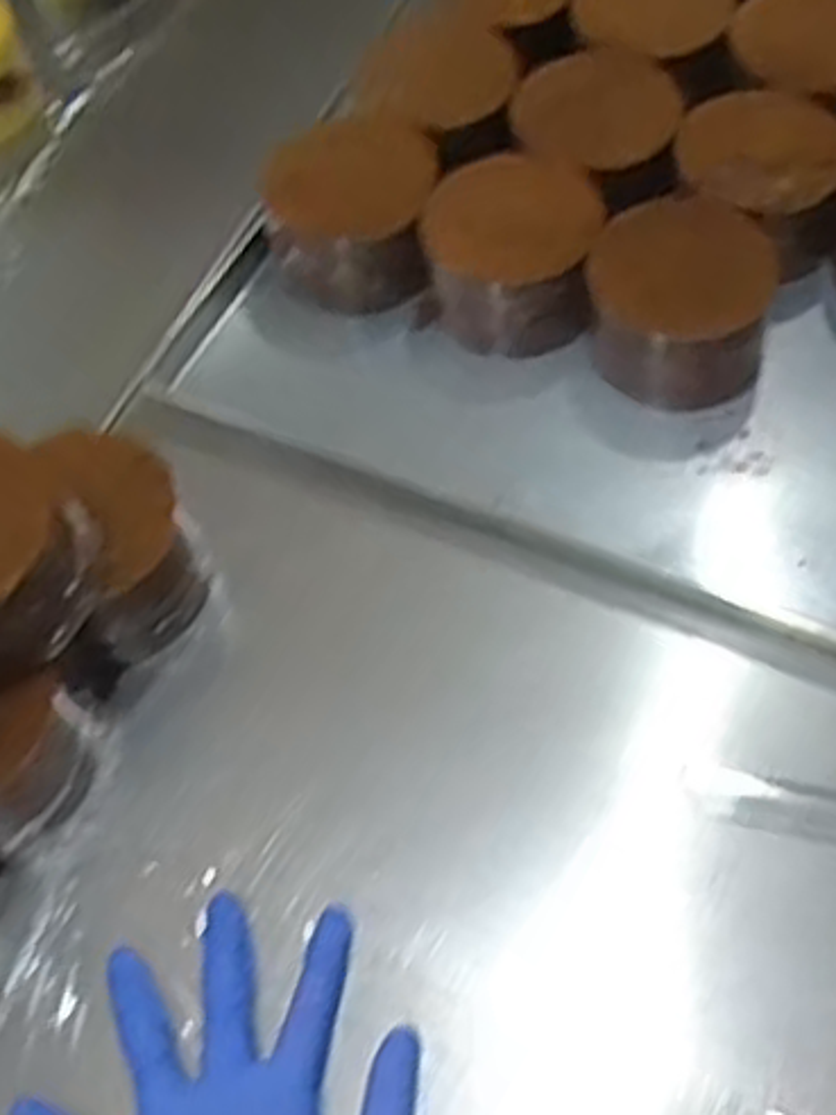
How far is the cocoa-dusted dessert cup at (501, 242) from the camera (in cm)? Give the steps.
Edges: (511, 152), (511, 358)
True size ≈ 11.3 cm
Apparent size = 358 − 152 = 206 px
Focal length ≈ 1270 px
Distance from the camera = focal length × true size ÷ apparent size = 1270 × 11.3 ÷ 206 = 69.7 cm
